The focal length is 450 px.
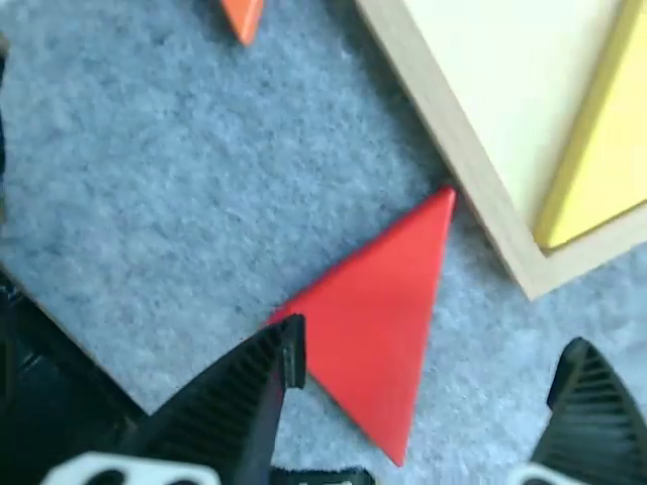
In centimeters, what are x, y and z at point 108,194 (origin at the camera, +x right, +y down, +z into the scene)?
(-6.5, -1.4, 13.1)

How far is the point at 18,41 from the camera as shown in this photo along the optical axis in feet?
0.391

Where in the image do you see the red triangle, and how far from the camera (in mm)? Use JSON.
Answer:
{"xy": [379, 314], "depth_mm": 133}

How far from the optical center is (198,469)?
2.87 inches

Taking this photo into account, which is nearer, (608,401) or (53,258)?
(608,401)

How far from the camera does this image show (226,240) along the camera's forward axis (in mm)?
135

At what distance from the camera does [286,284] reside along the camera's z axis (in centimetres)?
13.9

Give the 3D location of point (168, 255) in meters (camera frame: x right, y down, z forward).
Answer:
(-0.050, 0.004, 0.137)

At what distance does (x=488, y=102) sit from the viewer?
0.121m

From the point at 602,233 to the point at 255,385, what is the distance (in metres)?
0.098

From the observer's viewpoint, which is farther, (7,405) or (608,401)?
(7,405)

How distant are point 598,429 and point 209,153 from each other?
4.36 inches

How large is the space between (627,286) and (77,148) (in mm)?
163

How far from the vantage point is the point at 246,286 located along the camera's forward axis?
139 mm

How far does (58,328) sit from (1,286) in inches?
0.80

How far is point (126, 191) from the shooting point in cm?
13.1

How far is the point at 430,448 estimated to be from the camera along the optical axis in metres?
0.155
